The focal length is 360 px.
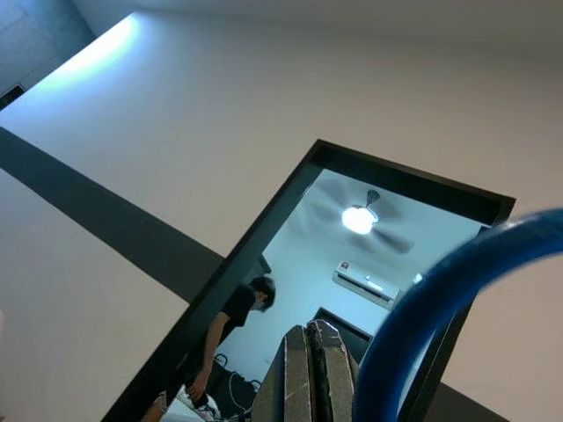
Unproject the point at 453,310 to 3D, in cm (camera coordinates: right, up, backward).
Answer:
(3.4, -2.1, -7.3)

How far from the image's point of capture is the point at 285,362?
0.266ft

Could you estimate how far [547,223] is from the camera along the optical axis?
64 millimetres

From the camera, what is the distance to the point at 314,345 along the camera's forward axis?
87 millimetres

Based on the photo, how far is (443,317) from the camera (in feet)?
0.237

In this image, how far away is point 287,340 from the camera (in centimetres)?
8.8

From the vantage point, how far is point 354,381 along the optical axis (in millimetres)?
80

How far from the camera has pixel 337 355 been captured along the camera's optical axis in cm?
8.3

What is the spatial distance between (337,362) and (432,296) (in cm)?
2.7

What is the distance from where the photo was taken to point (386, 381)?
78 mm

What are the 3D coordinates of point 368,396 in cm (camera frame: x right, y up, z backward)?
(1.8, -4.1, -7.8)

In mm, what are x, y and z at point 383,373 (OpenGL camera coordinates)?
(22, -36, -78)

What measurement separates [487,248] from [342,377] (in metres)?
0.042

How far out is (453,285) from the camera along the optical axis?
7.0 centimetres
